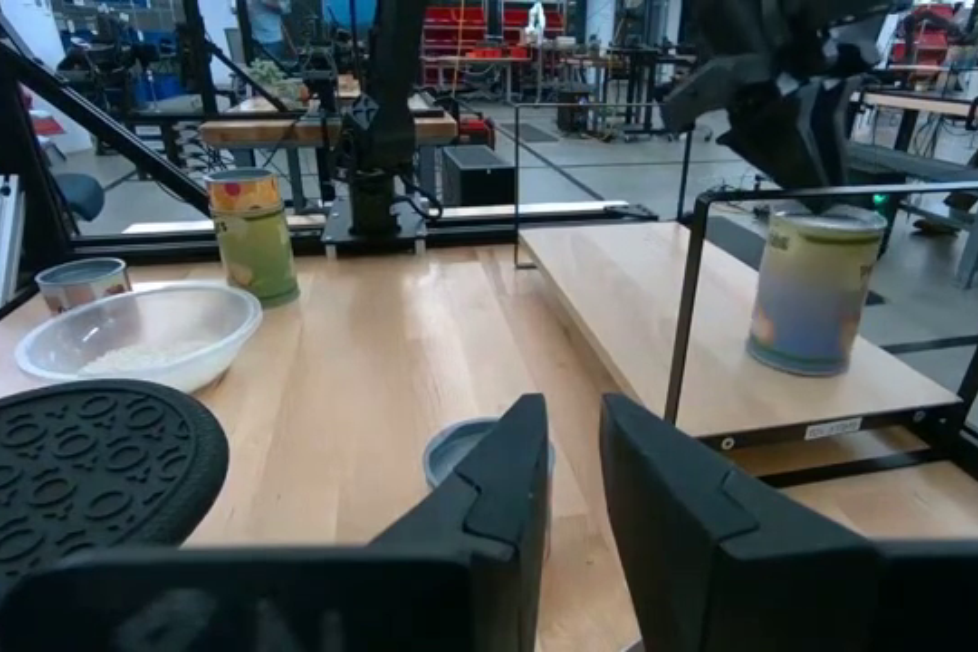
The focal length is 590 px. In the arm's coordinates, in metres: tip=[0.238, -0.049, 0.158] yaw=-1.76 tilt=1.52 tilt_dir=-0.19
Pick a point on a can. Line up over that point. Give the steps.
Can: at (814, 287)
Going straight down, the gripper lands: below the image
Gap right in the image ≈ 0.170 m
Gap up in the image ≈ 0.245 m
Image right, in the arm's axes = (cos(yaw), sin(yaw)) = (cos(-1.76), sin(-1.76)) = (-0.188, -0.982)
Image up, in the arm's axes = (-sin(yaw), cos(yaw)) = (0.982, -0.188)
Move = gap right × image right + gap up × image up = 0.170 × (-0.188, -0.982) + 0.245 × (0.982, -0.188) = (0.209, -0.213) m
New position = tip + move = (0.238, -0.049) + (0.209, -0.213) = (0.447, -0.262) m
Distance to move = √(0.209² + (-0.213)²) = 0.298 m
Already lined up (within 0.02 m)? 0.298 ≥ 0.02, so no
